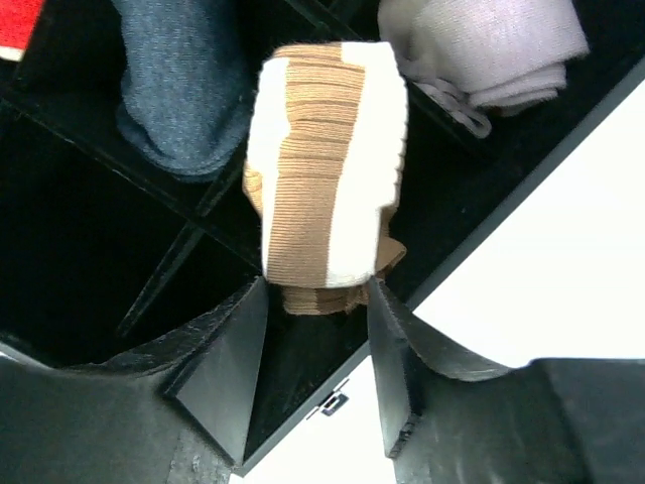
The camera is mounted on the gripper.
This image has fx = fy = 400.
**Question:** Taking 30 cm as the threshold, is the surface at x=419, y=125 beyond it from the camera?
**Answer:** no

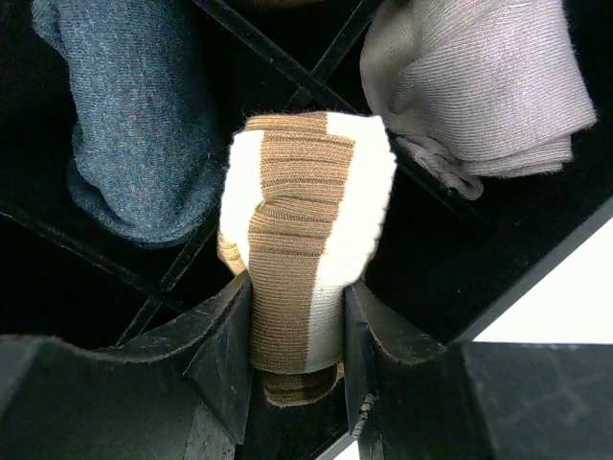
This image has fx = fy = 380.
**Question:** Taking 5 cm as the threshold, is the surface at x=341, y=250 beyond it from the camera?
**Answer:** yes

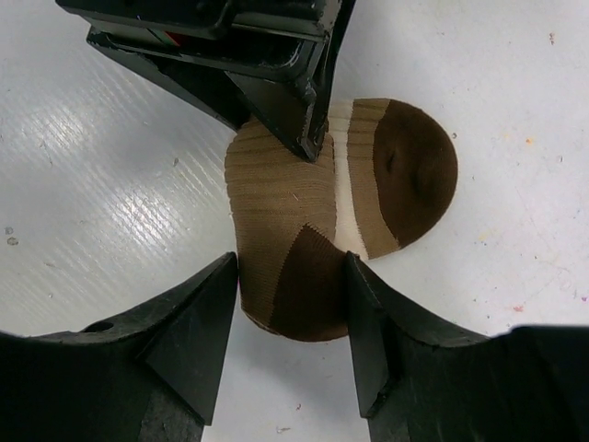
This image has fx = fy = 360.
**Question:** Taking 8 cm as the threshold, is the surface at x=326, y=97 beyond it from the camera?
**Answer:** yes

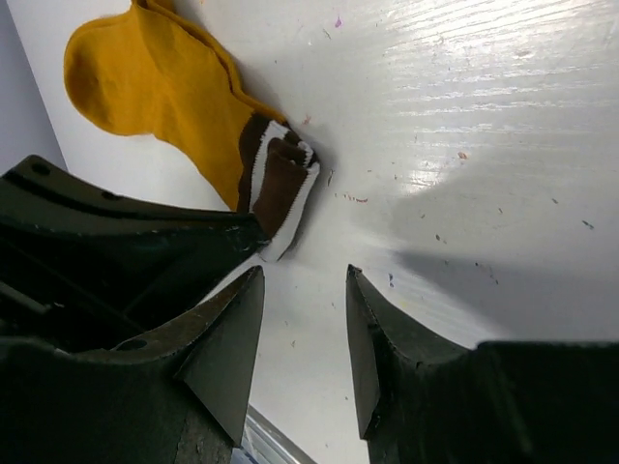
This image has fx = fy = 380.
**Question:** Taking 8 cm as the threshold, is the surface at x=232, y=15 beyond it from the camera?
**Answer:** yes

